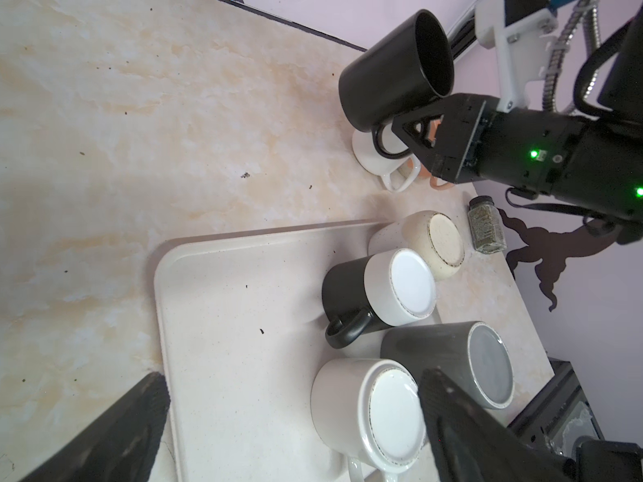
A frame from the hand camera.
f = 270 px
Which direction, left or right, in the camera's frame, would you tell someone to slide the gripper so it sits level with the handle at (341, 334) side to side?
right
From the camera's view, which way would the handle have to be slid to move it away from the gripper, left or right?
right
